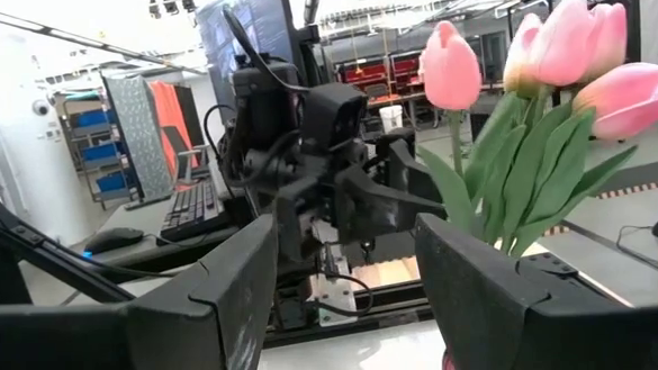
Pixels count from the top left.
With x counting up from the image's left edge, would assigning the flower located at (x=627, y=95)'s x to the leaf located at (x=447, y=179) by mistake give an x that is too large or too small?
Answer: too large
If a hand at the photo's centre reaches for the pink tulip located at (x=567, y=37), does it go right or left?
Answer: right
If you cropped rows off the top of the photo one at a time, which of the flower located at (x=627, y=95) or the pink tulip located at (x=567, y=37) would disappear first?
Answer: the pink tulip
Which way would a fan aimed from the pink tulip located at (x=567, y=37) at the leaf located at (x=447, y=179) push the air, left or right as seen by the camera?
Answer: left
